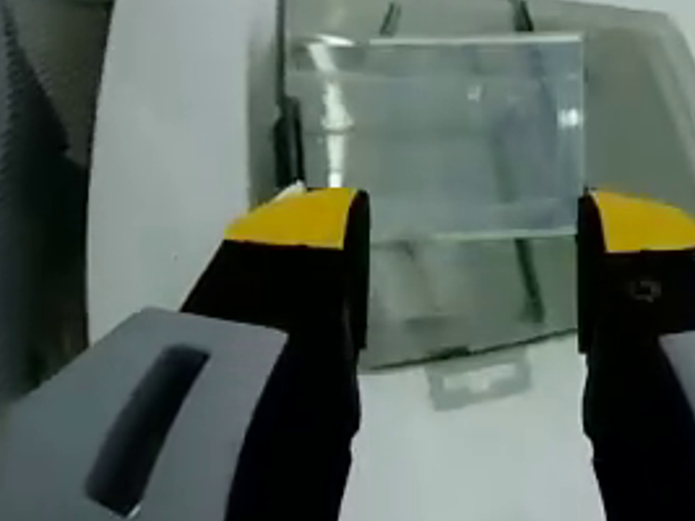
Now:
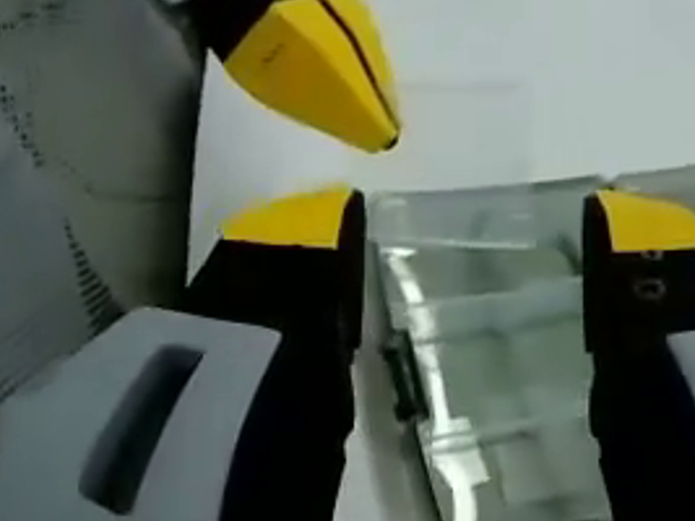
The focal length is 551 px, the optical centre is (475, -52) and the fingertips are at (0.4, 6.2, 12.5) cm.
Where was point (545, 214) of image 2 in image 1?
[455, 20]
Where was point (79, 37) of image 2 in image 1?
out of view
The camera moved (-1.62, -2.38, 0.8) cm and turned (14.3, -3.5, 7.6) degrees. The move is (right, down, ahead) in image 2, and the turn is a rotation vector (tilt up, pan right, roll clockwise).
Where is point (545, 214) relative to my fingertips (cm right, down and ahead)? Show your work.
Match in image 1: (455, 20)
Lens distortion: too large to triangulate
Depth ≈ 24.2 cm
Right of the camera ≈ 3.4 cm
Down from the camera ≈ 12.8 cm
From the fingertips = (right, down, depth) - fingertips = (3.4, 12.8, 24.2) - (0.4, 6.2, 12.5) = (3.0, 6.6, 11.7) cm
Is that point where the fingertips would close? no
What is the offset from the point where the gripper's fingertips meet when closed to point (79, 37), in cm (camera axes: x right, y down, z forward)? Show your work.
Match in image 1: out of view, so can't triangulate
Depth ≈ 20.9 cm
Right of the camera ≈ -18.7 cm
Down from the camera ≈ 4.2 cm
From the fingertips = (right, down, depth) - fingertips = (-18.7, 4.2, 20.9) - (0.4, 6.2, 12.5) = (-19.1, -2.0, 8.4) cm
Is that point where the fingertips would close? no
